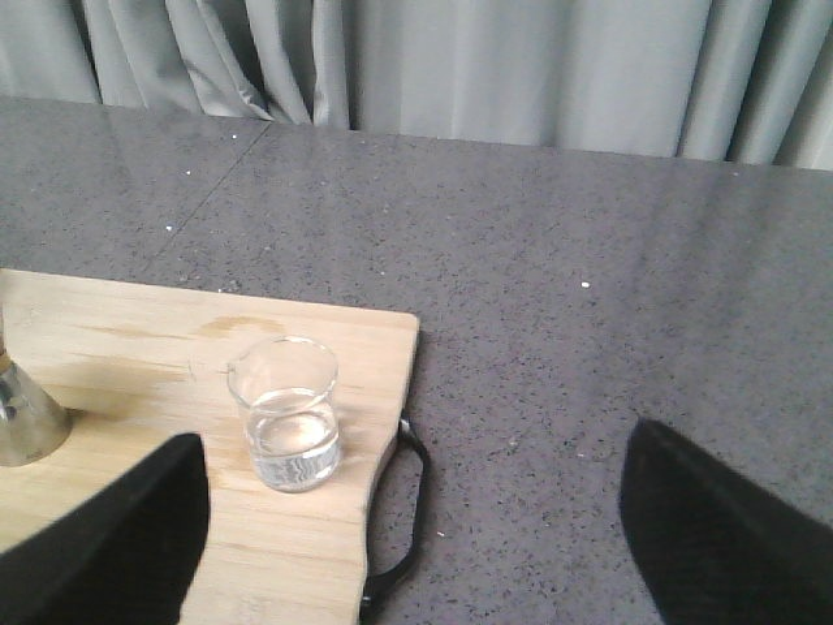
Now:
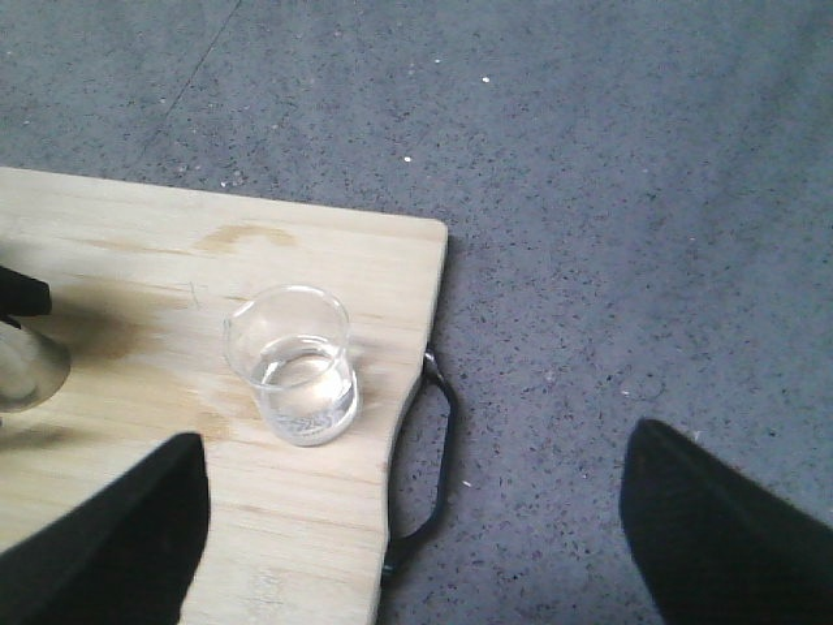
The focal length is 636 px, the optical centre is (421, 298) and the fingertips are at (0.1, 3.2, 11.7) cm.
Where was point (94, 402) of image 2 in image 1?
[91, 457]
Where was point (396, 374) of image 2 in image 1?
[374, 432]
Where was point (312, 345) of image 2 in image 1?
[303, 396]
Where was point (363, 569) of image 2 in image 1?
[344, 597]
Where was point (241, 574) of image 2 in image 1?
[226, 603]
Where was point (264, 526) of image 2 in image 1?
[250, 561]
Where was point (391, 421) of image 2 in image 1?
[370, 471]
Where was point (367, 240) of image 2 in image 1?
[349, 328]
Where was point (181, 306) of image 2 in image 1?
[178, 379]
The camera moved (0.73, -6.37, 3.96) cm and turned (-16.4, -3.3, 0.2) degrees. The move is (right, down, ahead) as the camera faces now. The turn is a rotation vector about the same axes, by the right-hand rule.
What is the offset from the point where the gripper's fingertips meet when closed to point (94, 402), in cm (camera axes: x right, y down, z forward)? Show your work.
Match in image 1: (91, 457)
Lens distortion: small
Corrected for the turn = (91, 457) rotated by (16.4, 3.3, -0.2) degrees = (145, 271)
Parallax in y = 271 - 402 = -131 px
Pixels from centre = 271 - 298 = -27 px
Depth = (focal length * move down - pixels from centre * move ahead) / parallax = (636 * (-6.37) - (-27) * 3.96) / (-131) = (-4051.32 - (-106.92)) / (-131) = -3944.4 / (-131) = 30.1 cm
Right of the camera: about -15.3 cm
Down from the camera: about 4.9 cm
Offset = (right, down, depth) - fingertips = (-15.3, 4.9, 30.1) - (0.1, 3.2, 11.7) = (-15.4, 1.7, 18.4) cm
Between the fingers? no
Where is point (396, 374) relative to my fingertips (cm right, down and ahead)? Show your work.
Match in image 1: (374, 432)
Lens distortion: small
Corrected for the turn = (374, 432) rotated by (16.4, 3.3, -0.2) degrees = (412, 248)
Parallax in y = 248 - 374 = -126 px
Pixels from centre = 248 - 298 = -50 px
Depth = (focal length * move down - pixels from centre * move ahead) / parallax = (636 * (-6.37) - (-50) * 3.96) / (-126) = (-4051.32 - (-198)) / (-126) = -3853.32 / (-126) = 30.6 cm
Right of the camera = (x - centre x) * depth / focal length = (396 - 421) * 30.6 / 636 = -1.2 cm
Down from the camera = (y - centre y) * depth / focal length = (374 - 298) * 30.6 / 636 = 3.7 cm
Offset = (right, down, depth) - fingertips = (-1.2, 3.7, 30.6) - (0.1, 3.2, 11.7) = (-1.3, 0.5, 18.9) cm
Between the fingers? no
